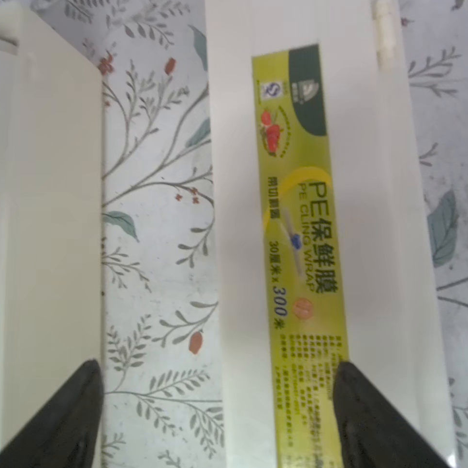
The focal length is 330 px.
What is the depth gap between the gripper fingertips and the labelled lid located at (x=375, y=215), along the approach direction only in centimeters? Just the number. 5.0
Need to align with the labelled lid located at (x=375, y=215): what's my horizontal and vertical correction in centimeters? right 6.2, up 2.5
